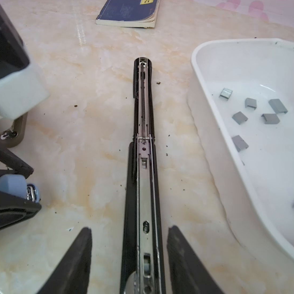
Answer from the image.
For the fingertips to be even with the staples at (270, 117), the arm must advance 6.3 in.
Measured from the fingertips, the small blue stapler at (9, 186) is 4.5 in away.
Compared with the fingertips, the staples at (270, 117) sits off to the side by 7.6 in to the right.
